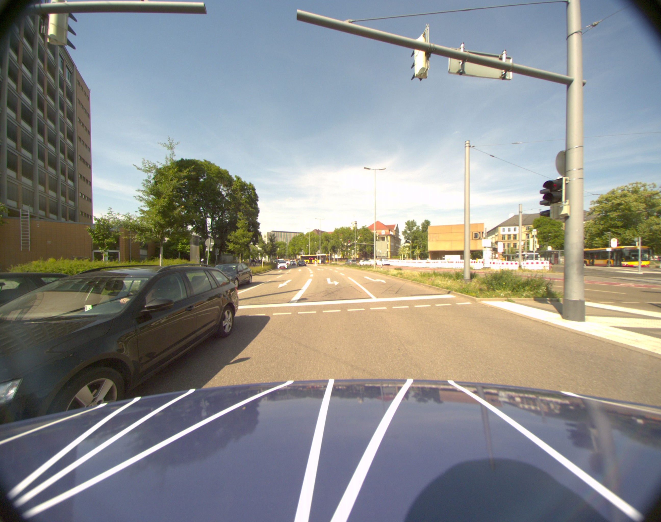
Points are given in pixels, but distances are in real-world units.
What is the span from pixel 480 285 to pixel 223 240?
133 feet

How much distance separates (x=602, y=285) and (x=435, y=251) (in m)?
35.1

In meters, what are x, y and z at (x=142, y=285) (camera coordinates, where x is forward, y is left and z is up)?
(3.05, 2.49, -0.29)

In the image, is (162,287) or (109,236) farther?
(109,236)

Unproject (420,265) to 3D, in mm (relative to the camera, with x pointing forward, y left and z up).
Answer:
(40500, -15403, -297)

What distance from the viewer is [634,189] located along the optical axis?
59414 mm

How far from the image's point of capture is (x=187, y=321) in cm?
344

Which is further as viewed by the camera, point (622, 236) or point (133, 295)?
point (622, 236)

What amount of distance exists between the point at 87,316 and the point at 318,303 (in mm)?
6134

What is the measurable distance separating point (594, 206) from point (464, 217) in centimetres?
8512

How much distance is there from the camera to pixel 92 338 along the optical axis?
7.39ft

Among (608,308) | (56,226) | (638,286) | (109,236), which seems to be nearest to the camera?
(608,308)

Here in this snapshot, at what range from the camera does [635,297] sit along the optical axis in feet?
30.1

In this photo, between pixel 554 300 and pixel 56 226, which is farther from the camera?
pixel 56 226

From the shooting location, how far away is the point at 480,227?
40.7 m

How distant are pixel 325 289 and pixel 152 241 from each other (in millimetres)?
8726

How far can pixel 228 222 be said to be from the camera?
1605 inches

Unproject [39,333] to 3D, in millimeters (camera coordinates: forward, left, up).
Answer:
(2356, 2970, -707)

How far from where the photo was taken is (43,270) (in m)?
16.7

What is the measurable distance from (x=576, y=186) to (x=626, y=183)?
9293 centimetres

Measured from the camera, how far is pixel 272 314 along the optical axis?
700 centimetres

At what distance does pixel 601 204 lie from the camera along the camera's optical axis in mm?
61382

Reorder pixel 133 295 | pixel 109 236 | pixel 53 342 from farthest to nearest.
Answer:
pixel 109 236 > pixel 133 295 > pixel 53 342
